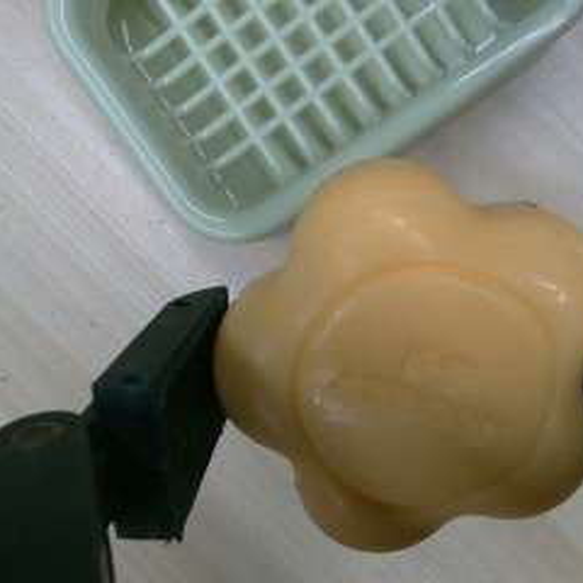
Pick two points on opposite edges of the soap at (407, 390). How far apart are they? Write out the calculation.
Real size: about 5.5 cm
Opposite edges: (350, 547), (475, 205)
Apparent size = sqrt((475 - 350)^2 + (547 - 205)^2) = 364 px
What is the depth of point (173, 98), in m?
0.147
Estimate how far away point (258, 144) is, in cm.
15.1
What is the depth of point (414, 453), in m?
0.074
